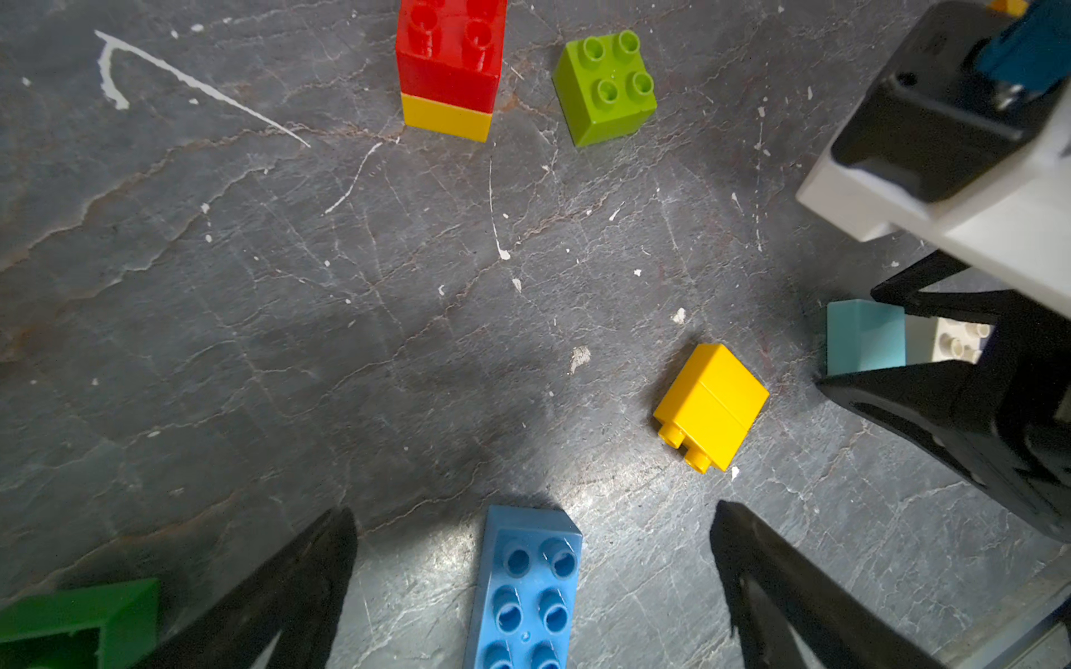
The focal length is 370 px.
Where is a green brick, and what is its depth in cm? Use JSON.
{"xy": [604, 85], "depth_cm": 14.5}
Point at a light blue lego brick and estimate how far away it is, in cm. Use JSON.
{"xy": [864, 326], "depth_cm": 18.0}
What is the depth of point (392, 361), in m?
0.137
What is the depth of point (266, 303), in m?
0.128
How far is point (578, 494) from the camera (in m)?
0.151
